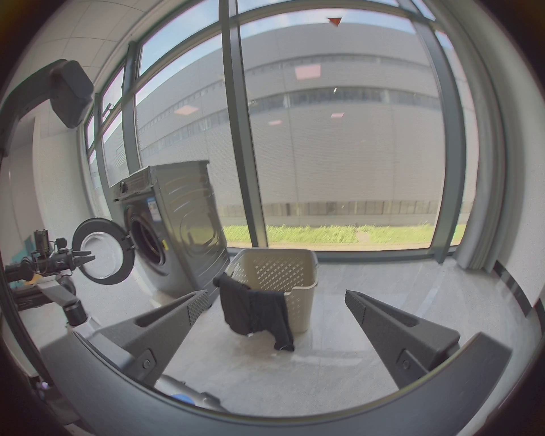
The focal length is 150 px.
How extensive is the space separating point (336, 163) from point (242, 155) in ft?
1.919

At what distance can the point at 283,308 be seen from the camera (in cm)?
47.8

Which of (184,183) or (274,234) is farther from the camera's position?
(274,234)

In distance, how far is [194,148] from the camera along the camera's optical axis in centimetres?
107.9

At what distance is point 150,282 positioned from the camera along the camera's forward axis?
3.281 ft

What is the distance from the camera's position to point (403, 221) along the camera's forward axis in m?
0.858

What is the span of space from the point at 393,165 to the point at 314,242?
78.2cm

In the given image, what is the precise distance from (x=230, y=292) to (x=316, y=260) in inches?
14.41

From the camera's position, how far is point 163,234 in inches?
22.64

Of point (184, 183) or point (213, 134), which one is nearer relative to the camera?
point (184, 183)

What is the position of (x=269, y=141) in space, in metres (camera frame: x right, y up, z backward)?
(-0.024, 0.495, -0.899)

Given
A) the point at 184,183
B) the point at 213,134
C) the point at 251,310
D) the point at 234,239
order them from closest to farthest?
1. the point at 251,310
2. the point at 184,183
3. the point at 213,134
4. the point at 234,239

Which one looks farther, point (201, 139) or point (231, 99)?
point (201, 139)

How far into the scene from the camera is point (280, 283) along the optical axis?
80.0 centimetres

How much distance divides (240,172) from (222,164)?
0.254m

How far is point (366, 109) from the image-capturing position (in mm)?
651

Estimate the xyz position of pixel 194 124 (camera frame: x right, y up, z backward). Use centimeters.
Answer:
(-64.7, 77.0, -100.1)

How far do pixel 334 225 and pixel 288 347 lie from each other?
812mm

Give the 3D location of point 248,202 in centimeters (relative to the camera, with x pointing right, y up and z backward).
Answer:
(-16.2, 9.9, -98.1)

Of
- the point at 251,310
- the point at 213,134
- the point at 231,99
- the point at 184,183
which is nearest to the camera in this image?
the point at 251,310

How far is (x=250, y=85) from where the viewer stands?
2.447ft

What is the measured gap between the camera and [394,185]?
30.95 inches

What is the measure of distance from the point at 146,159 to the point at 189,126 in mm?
813
